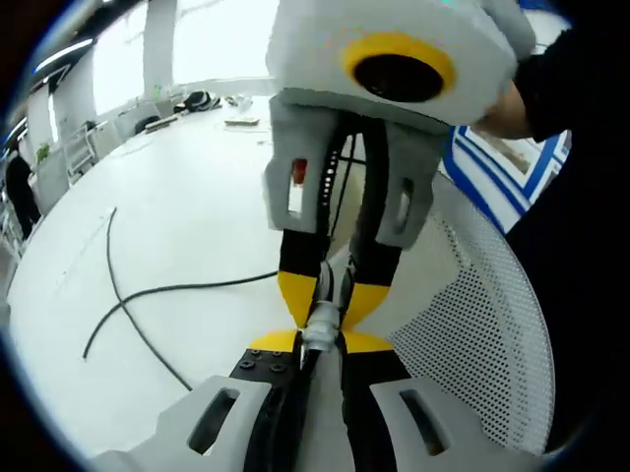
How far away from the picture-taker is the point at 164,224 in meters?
0.35

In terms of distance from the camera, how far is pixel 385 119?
0.07 metres

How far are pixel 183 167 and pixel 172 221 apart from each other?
0.26 metres

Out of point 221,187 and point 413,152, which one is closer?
point 413,152

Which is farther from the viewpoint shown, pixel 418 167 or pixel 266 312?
pixel 266 312

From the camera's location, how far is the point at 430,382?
5.1cm

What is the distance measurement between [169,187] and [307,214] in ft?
1.78

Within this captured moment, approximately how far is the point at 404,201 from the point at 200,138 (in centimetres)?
88.3

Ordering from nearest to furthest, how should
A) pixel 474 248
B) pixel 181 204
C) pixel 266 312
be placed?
pixel 474 248 < pixel 266 312 < pixel 181 204

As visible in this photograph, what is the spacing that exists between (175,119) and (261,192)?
1067mm

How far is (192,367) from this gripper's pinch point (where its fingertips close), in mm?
219

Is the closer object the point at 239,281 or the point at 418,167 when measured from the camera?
the point at 418,167

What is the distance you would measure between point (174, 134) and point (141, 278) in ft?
2.69

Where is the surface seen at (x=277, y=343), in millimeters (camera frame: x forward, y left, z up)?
(88, 19, -51)

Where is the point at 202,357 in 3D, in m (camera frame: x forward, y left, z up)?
(0.210, 0.154, -0.160)

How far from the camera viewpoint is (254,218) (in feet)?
1.32

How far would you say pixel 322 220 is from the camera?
93 mm

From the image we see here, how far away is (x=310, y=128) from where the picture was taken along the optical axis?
0.253ft

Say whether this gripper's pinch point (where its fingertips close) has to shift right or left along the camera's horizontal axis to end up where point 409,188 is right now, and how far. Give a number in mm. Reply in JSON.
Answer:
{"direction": "right", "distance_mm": 38}

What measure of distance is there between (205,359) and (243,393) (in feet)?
0.76

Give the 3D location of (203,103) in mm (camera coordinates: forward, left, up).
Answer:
(1000, 751, 871)

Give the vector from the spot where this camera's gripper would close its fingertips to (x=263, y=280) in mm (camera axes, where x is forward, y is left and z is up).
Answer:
(196, 89, -10)

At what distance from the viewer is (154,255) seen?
0.30m

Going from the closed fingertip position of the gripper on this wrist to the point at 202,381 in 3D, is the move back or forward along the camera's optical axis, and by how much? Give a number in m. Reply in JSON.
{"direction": "forward", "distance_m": 0.072}

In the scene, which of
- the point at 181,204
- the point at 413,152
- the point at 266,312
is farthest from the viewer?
the point at 181,204

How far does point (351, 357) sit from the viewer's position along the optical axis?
0.08 meters

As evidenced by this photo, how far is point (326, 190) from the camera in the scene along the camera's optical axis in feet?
0.30
